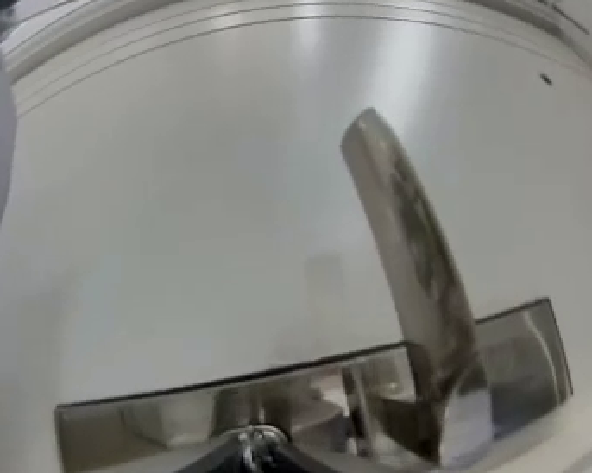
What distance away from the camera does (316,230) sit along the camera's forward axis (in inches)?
6.44

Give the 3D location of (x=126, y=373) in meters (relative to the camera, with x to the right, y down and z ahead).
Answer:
(-0.097, 0.074, 0.115)

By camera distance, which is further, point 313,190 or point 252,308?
point 313,190

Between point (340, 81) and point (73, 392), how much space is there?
0.33 meters

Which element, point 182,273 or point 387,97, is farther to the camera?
point 387,97

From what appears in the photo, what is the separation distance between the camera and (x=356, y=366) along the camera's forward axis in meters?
0.12

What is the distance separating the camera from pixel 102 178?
192mm

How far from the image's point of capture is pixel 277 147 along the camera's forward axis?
0.20m

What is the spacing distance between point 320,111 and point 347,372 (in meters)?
0.20

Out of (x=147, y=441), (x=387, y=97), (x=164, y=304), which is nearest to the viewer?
(x=147, y=441)

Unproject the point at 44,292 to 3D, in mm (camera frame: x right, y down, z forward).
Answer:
(-189, 30, 141)

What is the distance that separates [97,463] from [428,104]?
37.3 centimetres

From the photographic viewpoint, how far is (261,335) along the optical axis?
0.13 metres

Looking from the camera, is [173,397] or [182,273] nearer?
[173,397]

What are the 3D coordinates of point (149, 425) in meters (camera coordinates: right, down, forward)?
(-0.074, 0.093, 0.095)

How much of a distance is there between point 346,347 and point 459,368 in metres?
0.07

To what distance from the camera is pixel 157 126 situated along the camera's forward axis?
0.22 m

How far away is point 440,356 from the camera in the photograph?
0.07m

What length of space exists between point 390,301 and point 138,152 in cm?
22.6

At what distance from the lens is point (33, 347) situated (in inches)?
4.68

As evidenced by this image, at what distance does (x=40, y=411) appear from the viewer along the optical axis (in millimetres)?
96

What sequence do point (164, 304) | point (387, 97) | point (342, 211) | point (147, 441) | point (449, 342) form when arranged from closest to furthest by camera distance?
point (449, 342), point (147, 441), point (164, 304), point (342, 211), point (387, 97)

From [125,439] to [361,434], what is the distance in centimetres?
12.3
